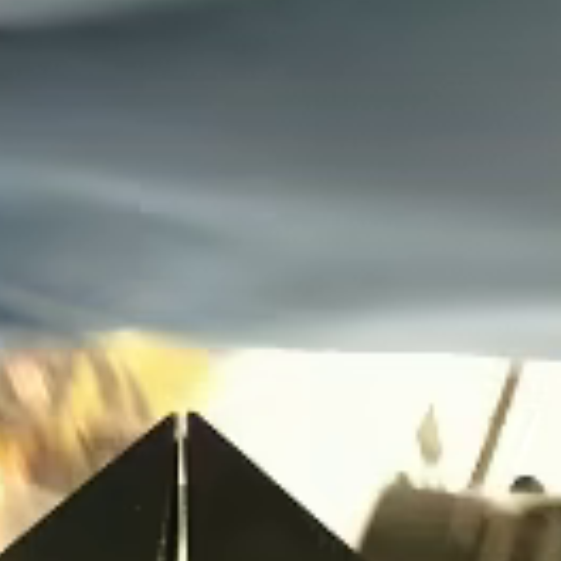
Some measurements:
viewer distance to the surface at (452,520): 26.9 inches
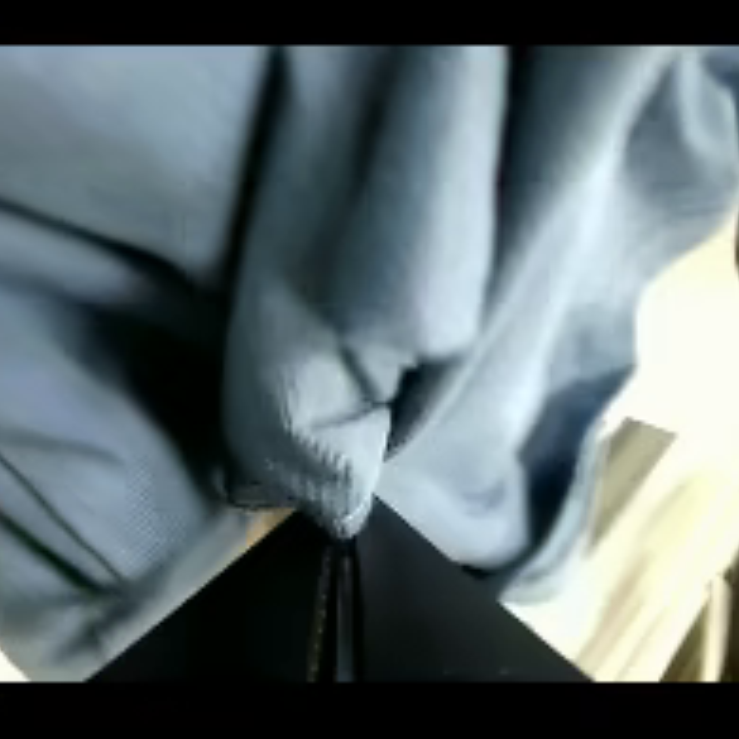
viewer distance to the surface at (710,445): 18.9 inches
